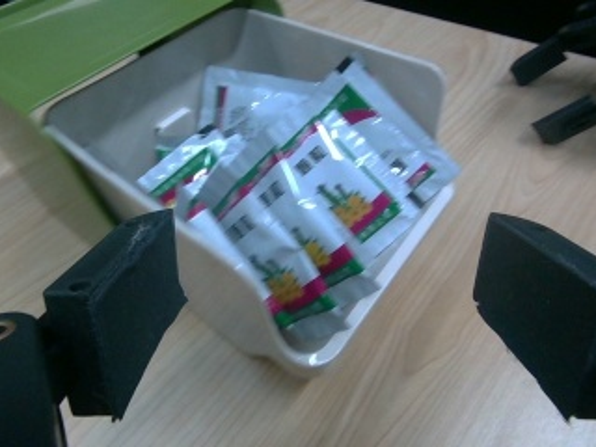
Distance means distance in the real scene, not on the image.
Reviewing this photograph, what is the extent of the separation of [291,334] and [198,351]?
84 millimetres

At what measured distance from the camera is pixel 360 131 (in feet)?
0.678

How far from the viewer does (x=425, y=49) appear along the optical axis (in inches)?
16.31

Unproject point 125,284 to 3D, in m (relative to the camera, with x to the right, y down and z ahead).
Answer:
(-0.031, 0.011, 0.073)

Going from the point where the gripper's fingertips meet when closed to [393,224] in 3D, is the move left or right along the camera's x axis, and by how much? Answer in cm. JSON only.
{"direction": "right", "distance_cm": 3.9}

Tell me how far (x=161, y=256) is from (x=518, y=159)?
296 mm

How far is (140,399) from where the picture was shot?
20.6cm

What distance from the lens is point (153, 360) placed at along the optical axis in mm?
220

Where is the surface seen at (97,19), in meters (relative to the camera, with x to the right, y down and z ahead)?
(-0.109, -0.111, 0.215)

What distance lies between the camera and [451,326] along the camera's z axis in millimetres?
222

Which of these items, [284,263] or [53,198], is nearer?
[284,263]

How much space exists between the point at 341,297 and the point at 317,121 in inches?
3.45

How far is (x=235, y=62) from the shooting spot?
0.245 meters

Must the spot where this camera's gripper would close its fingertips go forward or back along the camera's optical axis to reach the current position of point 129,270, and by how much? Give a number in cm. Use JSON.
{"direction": "back", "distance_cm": 3.9}

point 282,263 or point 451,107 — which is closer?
point 282,263

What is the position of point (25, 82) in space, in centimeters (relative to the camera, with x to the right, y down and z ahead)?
(-11.8, -6.1, 17.0)

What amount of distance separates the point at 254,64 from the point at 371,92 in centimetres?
8.5

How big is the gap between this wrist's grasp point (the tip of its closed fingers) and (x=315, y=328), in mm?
61

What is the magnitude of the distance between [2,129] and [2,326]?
0.605 ft

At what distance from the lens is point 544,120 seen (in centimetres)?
29.6

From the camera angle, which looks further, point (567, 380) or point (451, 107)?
point (451, 107)

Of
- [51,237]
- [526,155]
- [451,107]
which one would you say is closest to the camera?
[51,237]

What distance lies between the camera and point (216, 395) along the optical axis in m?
0.206

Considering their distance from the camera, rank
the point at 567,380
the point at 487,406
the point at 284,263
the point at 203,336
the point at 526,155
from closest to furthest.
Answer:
the point at 567,380, the point at 284,263, the point at 487,406, the point at 203,336, the point at 526,155

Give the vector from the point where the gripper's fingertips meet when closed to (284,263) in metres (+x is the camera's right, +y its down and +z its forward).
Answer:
(-0.014, 0.010, 0.051)

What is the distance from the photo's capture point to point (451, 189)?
0.688 ft

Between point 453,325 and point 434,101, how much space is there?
4.70 inches
